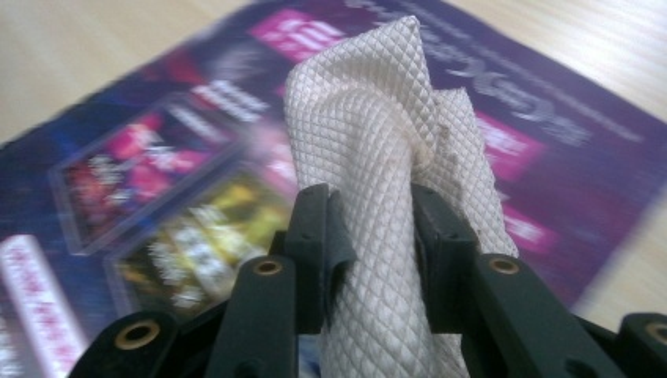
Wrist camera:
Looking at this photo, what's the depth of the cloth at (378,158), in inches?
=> 3.4 inches.
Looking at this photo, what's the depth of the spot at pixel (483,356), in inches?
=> 2.5 inches.
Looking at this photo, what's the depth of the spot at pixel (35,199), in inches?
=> 4.9 inches.
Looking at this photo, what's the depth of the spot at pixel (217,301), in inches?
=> 4.1 inches.
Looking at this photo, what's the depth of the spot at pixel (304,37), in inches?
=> 6.3 inches.
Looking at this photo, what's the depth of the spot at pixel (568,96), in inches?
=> 5.5 inches.
